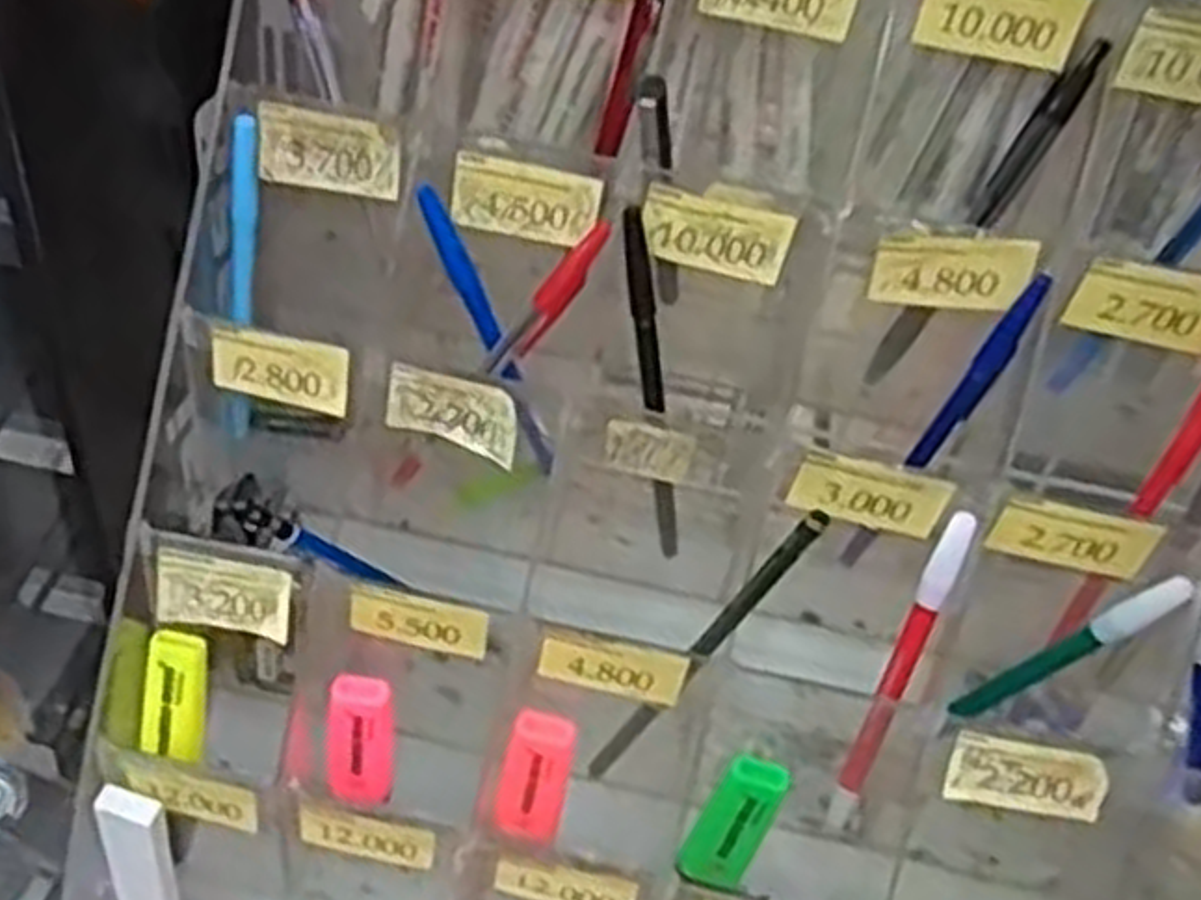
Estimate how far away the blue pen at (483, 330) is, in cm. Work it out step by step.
Opposite edges: (420, 185), (553, 467)
Real size across the view ≈ 11.9 cm
Size in the image = √((553 - 420)² + (467 - 185)²) = 312 px
Focal length ≈ 1300 px
Depth = focal length · real size / size in the image = 1300 · 11.9 / 312 = 49.6 cm
